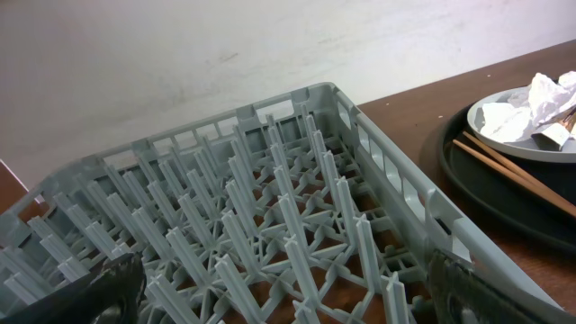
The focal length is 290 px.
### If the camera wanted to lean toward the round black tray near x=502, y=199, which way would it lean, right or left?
right

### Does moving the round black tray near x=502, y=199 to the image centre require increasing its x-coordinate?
no

